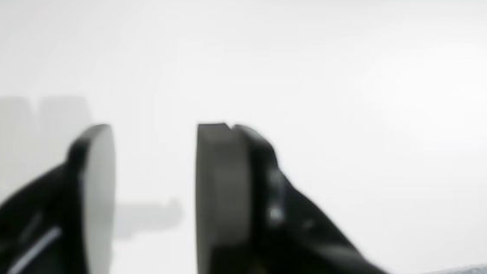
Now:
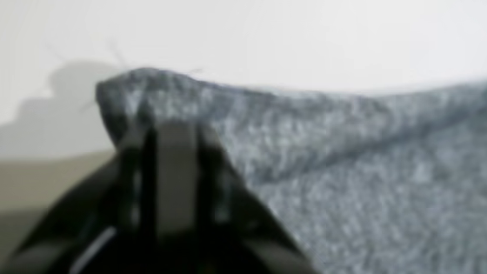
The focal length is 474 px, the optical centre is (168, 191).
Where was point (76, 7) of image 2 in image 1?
[186, 211]
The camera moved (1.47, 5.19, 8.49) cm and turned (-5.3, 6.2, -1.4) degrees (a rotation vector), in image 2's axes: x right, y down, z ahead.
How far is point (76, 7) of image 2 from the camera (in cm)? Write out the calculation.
In image 1: (186, 211)
Lens distortion: small
With the camera's turn undone = (186, 211) rotated by (5.3, -6.2, 1.4) degrees = (135, 167)
Disparity in y = 167 − 7 = 160 px
Pixels from centre = 167 − 191 = -24 px
Depth = (focal length × move down − pixels from centre × move ahead) / disparity = (474 × 5.19 − (-24) × 8.49) / 160 = (2460.06 − (-203.76)) / 160 = 2663.82 / 160 = 16.6 cm
